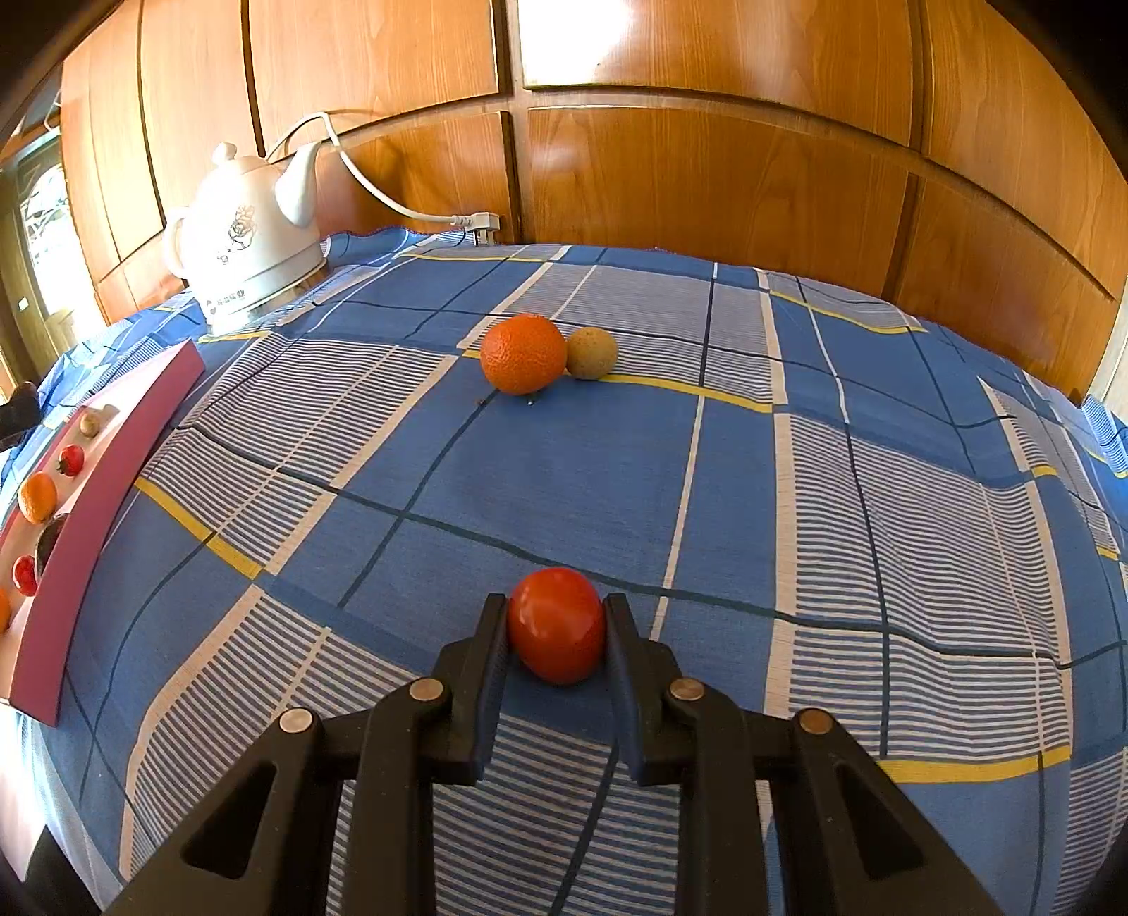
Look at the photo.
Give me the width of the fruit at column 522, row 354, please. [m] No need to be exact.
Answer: Maybe 0.04 m.
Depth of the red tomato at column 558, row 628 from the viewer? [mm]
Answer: Roughly 103 mm.
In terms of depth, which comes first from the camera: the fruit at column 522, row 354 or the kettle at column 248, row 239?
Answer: It's the fruit.
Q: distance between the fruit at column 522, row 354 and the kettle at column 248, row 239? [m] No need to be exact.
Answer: Around 0.32 m.
